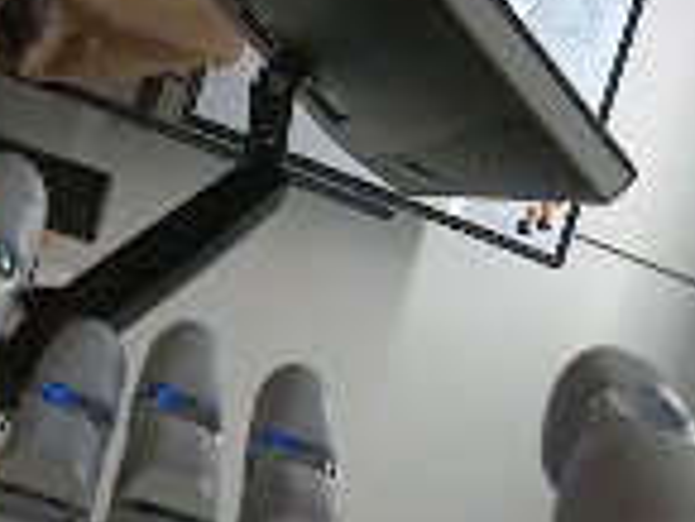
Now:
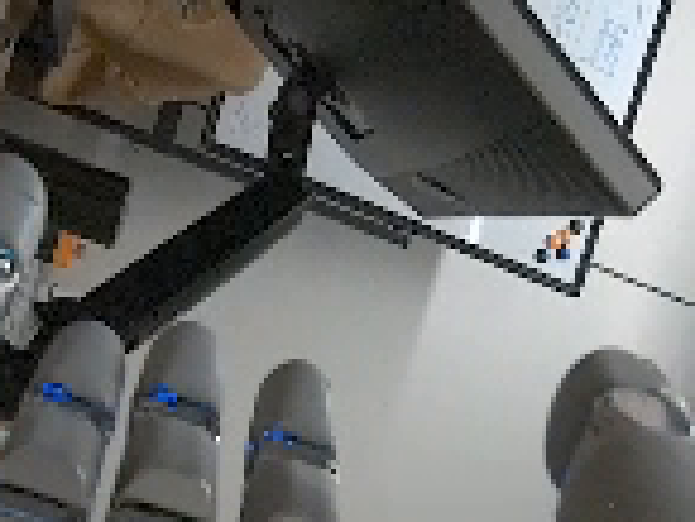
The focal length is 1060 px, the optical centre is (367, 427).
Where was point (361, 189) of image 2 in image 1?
[340, 163]
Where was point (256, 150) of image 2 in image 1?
[238, 126]
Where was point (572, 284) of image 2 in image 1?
[554, 256]
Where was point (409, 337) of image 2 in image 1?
[394, 309]
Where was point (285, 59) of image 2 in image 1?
[264, 42]
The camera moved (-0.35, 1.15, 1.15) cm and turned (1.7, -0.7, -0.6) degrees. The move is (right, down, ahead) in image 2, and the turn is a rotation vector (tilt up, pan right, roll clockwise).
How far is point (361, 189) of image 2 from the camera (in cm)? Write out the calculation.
In image 1: (340, 163)
Lens distortion: small, but non-square pixels can throw off triangulation
Depth ~ 203.4 cm
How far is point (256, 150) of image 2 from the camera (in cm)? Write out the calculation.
In image 1: (238, 126)
Lens distortion: small, but non-square pixels can throw off triangulation
Depth ~ 196.0 cm
